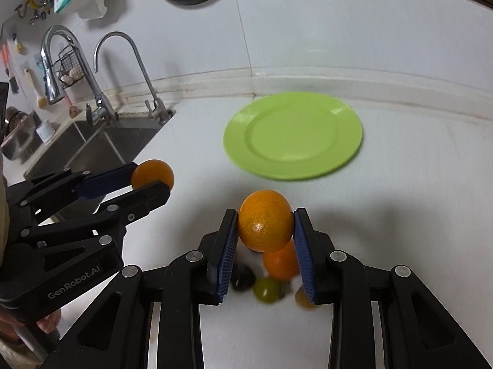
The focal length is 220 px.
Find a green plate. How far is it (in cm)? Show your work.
Location: (289, 134)
Edge pixels: (224, 136), (362, 136)
Size in pixels = 362 - 224 = 138 px
Actual size ≈ 21.3 cm
Distance = focal length * actual size / size in pixels = 220 * 21.3 / 138 = 34.0 cm
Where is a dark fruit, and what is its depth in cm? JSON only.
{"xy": [243, 278], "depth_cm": 17.8}
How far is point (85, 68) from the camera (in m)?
0.449
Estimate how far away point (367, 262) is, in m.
0.187
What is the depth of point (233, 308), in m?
0.175
